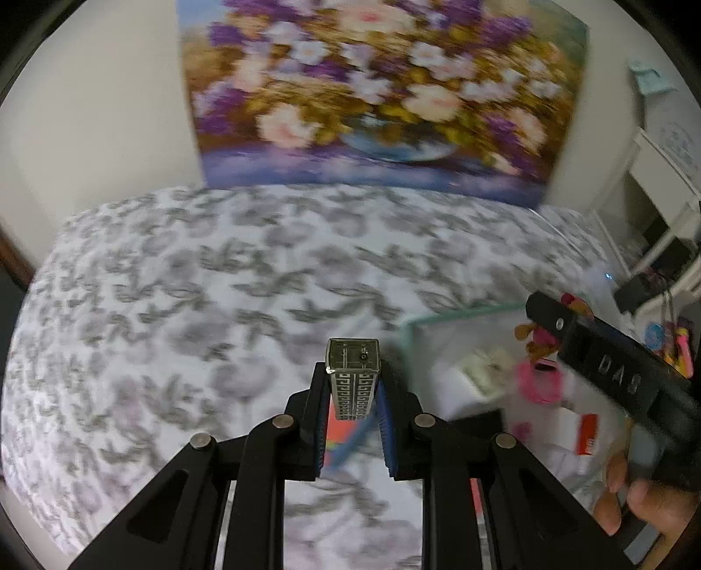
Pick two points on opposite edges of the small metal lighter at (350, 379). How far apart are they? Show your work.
Real span: about 1.9 cm
Endpoints: (330, 379), (378, 379)
Span in pixels = 378 - 330 = 48 px
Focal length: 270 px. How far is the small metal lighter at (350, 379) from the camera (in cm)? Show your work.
Distance from the camera = focal length * real span / span in pixels = 270 * 1.9 / 48 = 10.7 cm
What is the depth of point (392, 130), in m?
0.32
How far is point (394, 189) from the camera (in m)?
0.39
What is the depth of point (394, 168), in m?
0.36
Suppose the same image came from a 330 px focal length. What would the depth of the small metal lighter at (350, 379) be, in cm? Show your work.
Distance from the camera = focal length * real span / span in pixels = 330 * 1.9 / 48 = 13.1 cm
